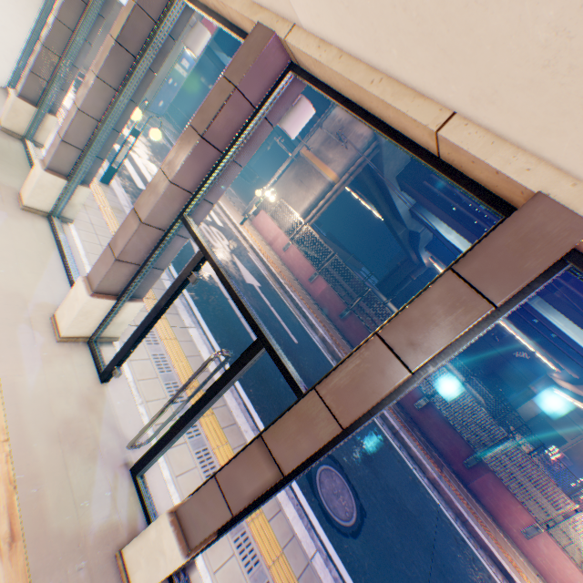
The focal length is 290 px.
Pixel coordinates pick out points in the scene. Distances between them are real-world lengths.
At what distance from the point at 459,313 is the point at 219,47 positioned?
39783mm

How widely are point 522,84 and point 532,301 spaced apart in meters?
22.5

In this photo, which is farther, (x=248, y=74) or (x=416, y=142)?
(x=248, y=74)

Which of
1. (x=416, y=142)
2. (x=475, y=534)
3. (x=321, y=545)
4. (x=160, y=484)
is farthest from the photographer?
(x=475, y=534)

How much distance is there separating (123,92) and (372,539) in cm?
877

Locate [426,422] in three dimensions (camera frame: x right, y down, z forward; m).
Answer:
(5.07, 4.90, 10.92)

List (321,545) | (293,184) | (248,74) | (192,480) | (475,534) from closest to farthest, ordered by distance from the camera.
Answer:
(248,74) → (192,480) → (321,545) → (475,534) → (293,184)

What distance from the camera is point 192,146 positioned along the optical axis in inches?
118

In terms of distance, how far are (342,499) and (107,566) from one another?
430 centimetres

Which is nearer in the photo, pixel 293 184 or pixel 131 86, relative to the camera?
pixel 131 86

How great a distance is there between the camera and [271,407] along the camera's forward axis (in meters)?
6.13

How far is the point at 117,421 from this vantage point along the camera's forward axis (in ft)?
11.5

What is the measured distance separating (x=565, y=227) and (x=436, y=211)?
1827 centimetres

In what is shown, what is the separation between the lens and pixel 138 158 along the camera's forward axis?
12.0 metres

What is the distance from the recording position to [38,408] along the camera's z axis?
10.0 feet

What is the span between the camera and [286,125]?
3.46 meters

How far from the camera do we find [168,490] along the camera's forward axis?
3.35 metres

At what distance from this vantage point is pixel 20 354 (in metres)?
3.30

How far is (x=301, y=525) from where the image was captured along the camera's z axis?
168 inches

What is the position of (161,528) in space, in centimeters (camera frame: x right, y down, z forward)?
(-108, 198, 243)

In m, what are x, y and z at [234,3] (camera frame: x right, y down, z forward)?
(-0.59, -2.99, 3.03)

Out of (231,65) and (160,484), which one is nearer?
(231,65)

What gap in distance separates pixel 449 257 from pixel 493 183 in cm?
3359
